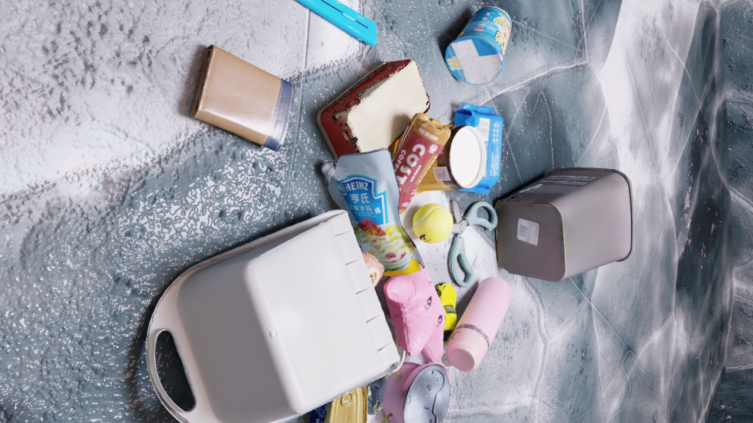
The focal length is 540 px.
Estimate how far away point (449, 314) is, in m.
0.924
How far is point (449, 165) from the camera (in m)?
0.768
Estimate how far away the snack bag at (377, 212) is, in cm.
73.8
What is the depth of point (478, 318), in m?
0.922
